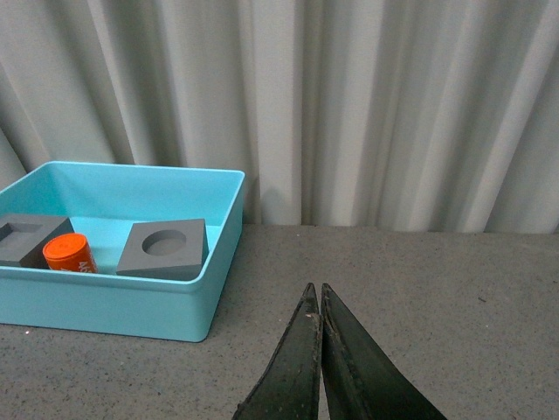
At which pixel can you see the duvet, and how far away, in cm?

I can't see the duvet here.

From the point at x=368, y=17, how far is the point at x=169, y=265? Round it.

A straight line from the point at x=368, y=17 to the point at x=169, y=265 would be 38cm long.

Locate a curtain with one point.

x=350, y=106

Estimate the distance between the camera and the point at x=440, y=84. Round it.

The range from the camera to the point at x=440, y=84 is 46cm.

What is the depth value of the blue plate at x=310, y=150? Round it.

I can't spot any blue plate.

